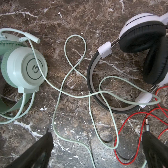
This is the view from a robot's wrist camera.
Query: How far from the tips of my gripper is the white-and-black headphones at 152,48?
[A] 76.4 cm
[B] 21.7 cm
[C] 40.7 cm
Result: [B] 21.7 cm
